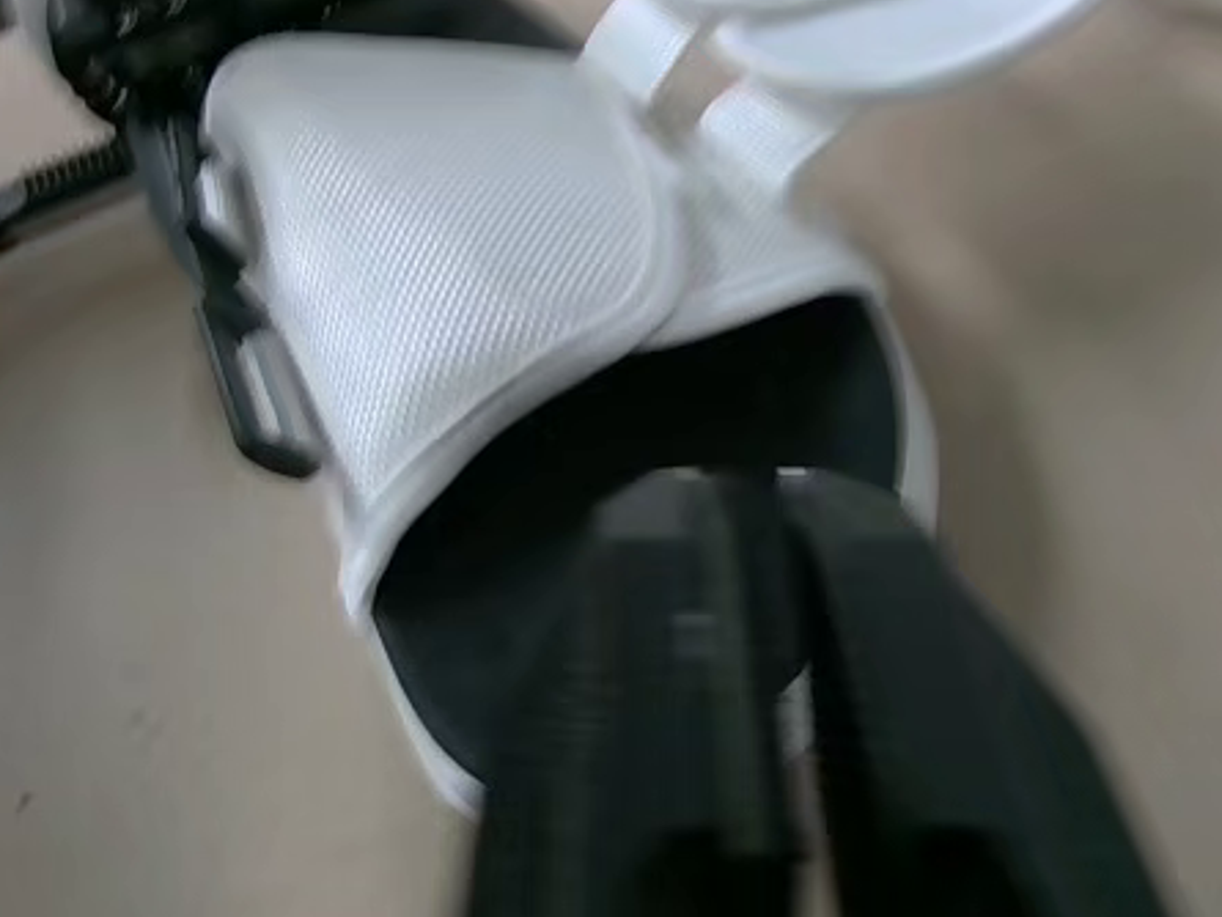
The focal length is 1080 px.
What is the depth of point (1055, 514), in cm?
16.4
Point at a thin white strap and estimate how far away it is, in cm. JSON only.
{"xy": [641, 37], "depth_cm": 19.2}
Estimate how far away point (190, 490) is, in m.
0.223
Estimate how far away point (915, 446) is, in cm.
16.0
